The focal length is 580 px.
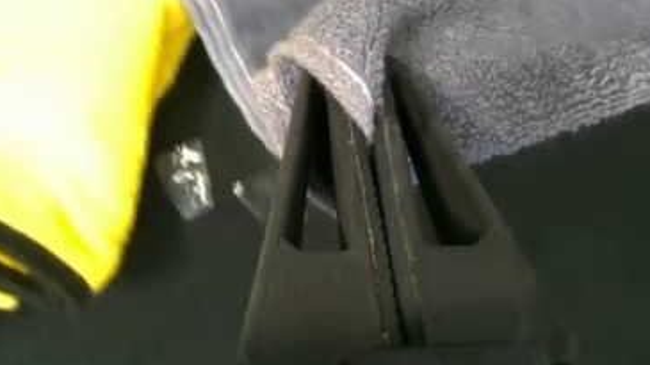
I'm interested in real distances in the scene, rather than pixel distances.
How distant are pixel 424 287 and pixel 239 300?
16.7 cm

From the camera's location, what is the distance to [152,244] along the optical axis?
0.23 metres

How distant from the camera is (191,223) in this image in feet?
0.76

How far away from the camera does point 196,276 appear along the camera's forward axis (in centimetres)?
23.4

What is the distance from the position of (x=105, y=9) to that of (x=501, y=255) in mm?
158

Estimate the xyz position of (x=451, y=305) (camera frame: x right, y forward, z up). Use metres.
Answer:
(0.016, 0.078, -0.016)

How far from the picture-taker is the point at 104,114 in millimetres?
187

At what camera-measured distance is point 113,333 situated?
0.23 m

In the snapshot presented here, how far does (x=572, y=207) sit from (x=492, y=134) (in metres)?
0.11

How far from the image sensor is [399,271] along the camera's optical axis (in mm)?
82

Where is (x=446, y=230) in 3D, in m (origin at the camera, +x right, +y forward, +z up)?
(0.019, 0.094, -0.007)

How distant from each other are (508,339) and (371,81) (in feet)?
0.18

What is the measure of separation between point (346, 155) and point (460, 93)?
59 millimetres

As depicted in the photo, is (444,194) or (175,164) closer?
(444,194)

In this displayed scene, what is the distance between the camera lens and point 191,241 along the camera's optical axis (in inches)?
9.16

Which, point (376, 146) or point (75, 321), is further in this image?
point (75, 321)

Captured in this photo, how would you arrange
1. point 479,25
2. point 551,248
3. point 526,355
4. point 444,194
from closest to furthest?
point 526,355, point 444,194, point 479,25, point 551,248

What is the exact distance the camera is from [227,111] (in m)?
0.23

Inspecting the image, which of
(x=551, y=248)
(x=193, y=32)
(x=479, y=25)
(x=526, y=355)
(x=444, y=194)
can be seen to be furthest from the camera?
(x=551, y=248)

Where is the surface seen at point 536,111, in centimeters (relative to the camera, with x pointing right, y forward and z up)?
(5.7, 16.0, 2.0)

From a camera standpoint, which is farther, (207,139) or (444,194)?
(207,139)

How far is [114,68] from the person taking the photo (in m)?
0.19

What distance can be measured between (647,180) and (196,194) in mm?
187
